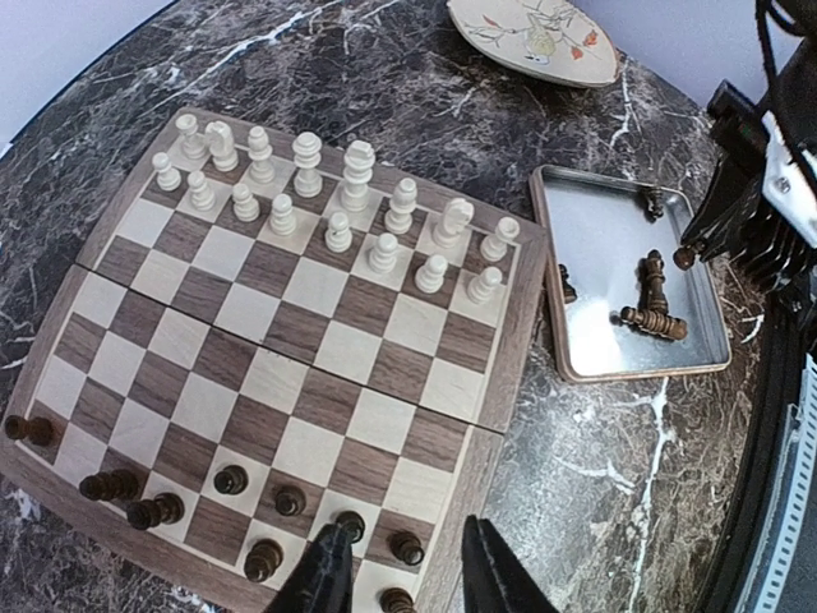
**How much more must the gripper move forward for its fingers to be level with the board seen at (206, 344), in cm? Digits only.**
13.7

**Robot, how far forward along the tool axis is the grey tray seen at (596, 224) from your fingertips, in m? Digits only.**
0.264

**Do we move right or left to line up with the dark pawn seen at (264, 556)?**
left

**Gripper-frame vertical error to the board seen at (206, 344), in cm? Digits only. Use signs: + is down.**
2.4

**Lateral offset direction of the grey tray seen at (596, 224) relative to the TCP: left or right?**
right

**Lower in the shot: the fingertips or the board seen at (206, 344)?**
the fingertips

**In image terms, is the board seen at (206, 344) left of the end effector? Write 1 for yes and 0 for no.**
1

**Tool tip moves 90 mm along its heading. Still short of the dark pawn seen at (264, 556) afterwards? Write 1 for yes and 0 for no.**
0

